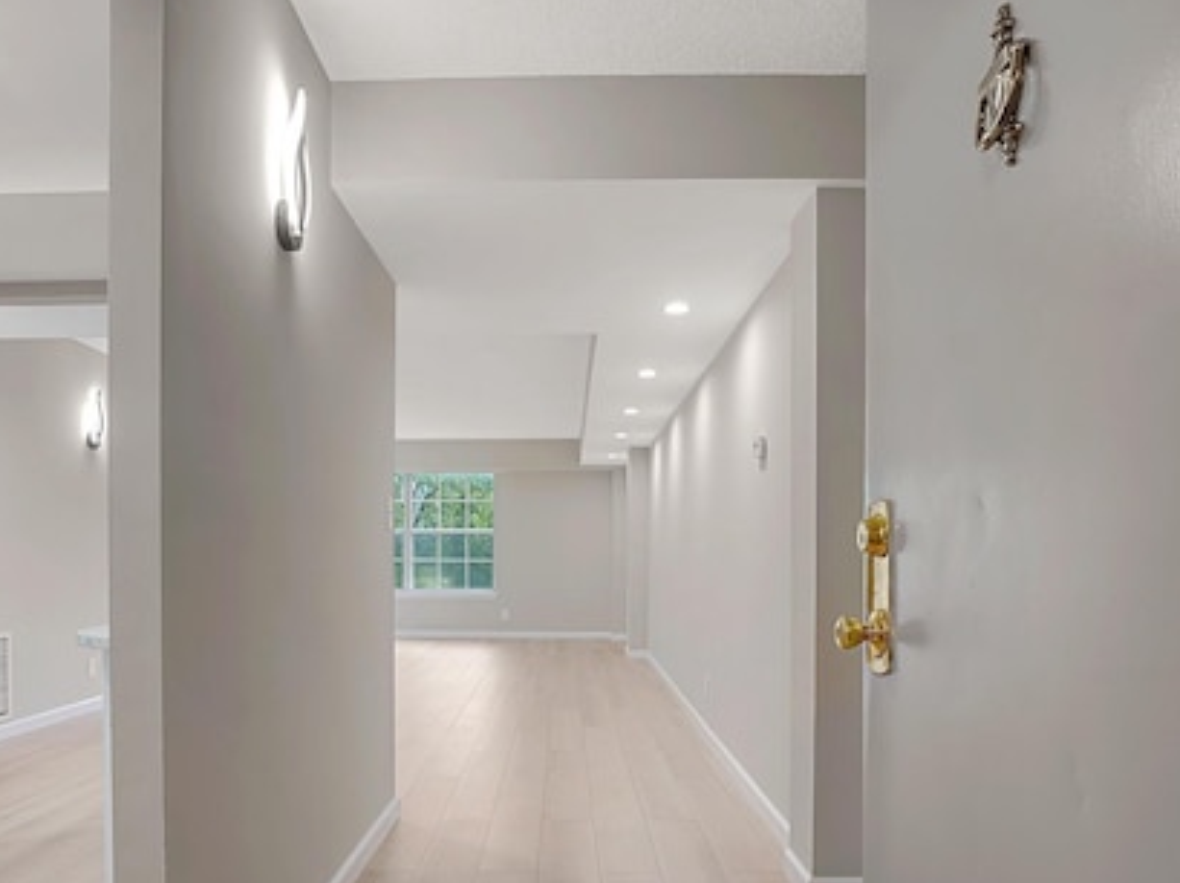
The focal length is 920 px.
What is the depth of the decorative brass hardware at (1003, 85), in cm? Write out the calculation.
Endpoints: (1008, 2), (989, 152)
Physical size: about 12.7 cm
Size in pixels = sqrt((1008 - 989)^2 + (152 - 2)^2) = 151 px
Distance = focal length * physical size / size in pixels = 920 * 12.7 / 151 = 77.4 cm
